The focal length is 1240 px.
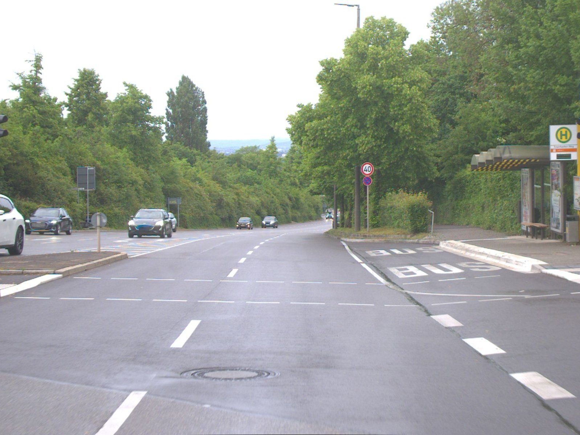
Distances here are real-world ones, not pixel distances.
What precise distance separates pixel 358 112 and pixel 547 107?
79.8ft

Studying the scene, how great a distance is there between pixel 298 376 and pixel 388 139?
46895 mm

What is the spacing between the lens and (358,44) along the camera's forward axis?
59.5 meters

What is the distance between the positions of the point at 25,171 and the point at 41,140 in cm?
435

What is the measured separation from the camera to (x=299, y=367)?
37.4ft

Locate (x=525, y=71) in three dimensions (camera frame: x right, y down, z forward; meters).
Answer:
(6.57, -4.05, 34.68)

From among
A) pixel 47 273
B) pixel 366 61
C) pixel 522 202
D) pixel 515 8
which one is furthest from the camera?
pixel 366 61

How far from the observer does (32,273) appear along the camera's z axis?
24.0 m

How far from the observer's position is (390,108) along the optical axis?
5685cm

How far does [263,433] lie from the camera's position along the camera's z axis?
325 inches

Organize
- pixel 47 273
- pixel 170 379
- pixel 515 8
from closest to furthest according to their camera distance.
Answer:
pixel 170 379 < pixel 47 273 < pixel 515 8

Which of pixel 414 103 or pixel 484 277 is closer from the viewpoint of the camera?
pixel 484 277

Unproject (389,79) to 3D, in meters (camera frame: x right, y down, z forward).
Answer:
(4.59, -6.28, 57.07)

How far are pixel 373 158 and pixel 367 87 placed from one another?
3304 millimetres

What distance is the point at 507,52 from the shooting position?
38064 millimetres

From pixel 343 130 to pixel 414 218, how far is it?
919 cm

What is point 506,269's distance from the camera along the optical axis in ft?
85.6

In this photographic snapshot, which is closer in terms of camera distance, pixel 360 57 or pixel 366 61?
pixel 366 61

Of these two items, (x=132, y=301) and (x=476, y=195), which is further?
(x=476, y=195)

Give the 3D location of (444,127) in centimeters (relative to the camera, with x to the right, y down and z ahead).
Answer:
(706, -409, 5662)

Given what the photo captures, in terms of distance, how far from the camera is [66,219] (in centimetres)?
6560

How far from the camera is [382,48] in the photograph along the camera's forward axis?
5740 cm

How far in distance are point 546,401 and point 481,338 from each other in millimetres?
4521
